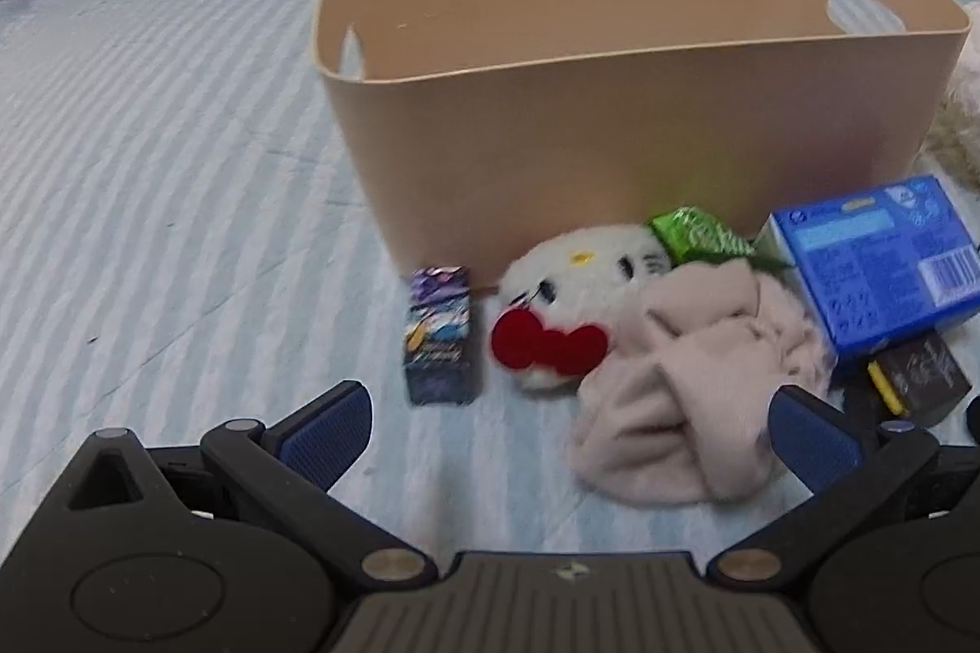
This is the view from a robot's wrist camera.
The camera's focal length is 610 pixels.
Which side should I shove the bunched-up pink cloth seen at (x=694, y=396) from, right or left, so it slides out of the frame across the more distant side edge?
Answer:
right
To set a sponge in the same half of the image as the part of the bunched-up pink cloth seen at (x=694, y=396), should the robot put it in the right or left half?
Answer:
right
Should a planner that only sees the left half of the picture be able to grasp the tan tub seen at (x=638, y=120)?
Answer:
no
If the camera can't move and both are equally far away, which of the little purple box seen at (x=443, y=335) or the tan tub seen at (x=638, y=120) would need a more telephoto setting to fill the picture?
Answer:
the little purple box
